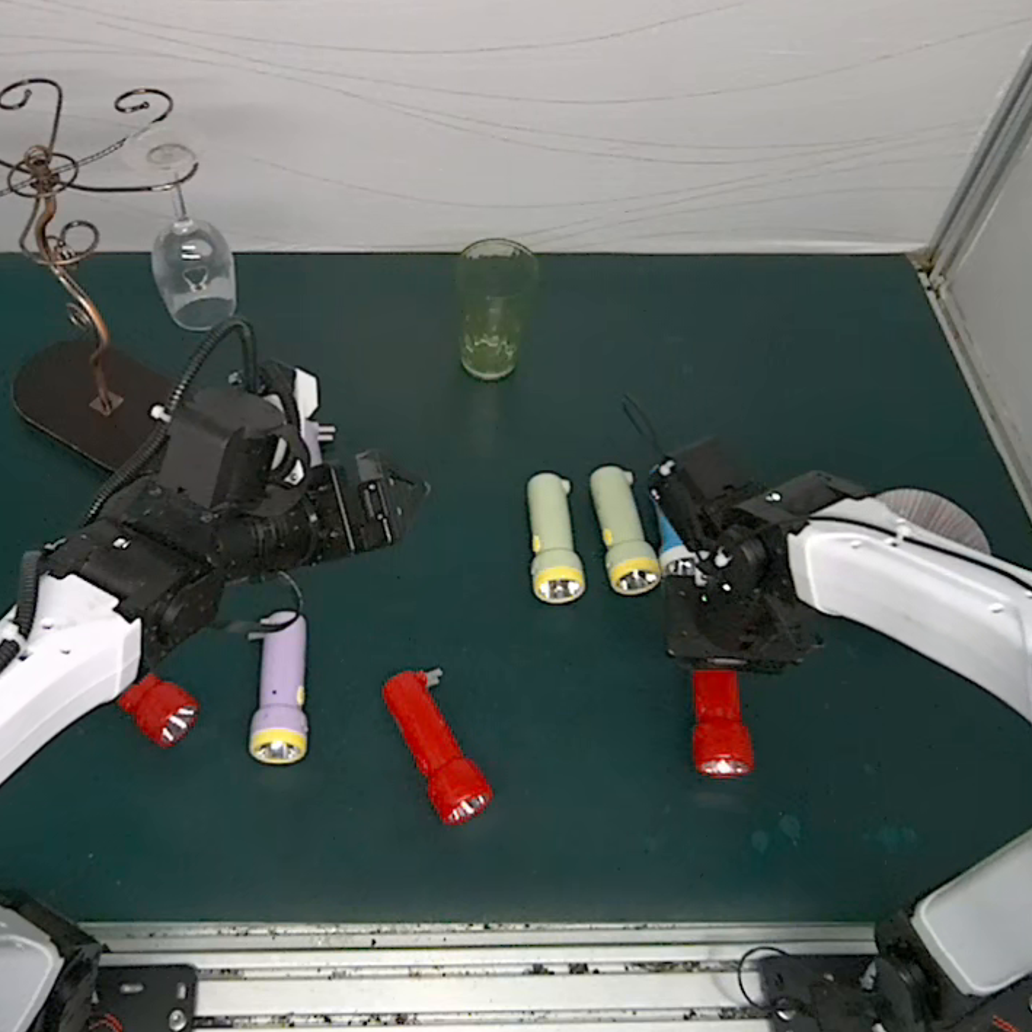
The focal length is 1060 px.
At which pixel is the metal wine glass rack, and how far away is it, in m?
(41, 176), 0.859 m
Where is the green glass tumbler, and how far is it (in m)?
(497, 278), 1.070 m
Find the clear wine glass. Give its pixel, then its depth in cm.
(197, 261), 91.5 cm
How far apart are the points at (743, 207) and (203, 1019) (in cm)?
96.0
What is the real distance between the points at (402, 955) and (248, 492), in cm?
40.5
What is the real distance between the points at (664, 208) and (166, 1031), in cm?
92.8
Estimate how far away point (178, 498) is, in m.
0.629
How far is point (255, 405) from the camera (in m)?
0.665
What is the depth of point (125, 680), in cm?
56.8
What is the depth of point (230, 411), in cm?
64.8
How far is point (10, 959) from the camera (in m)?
0.601
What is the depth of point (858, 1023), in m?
0.744
